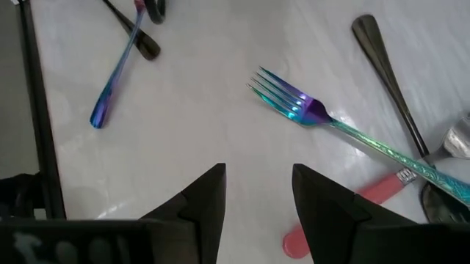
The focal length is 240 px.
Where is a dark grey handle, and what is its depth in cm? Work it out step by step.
Location: (385, 66)
Endpoints: (359, 16), (428, 154)
Span in pixels = √((428 − 359)² + (154 − 16)²) = 154 px
Actual span ≈ 12.3 cm
Depth = focal length × actual span / span in pixels = 240 × 12.3 / 154 = 19.2 cm
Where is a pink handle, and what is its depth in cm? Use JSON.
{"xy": [371, 192], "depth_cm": 17.1}
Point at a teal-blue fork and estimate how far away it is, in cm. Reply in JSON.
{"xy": [316, 113], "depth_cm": 18.8}
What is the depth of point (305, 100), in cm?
19.0
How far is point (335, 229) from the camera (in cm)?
6.8
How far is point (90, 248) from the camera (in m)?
0.034
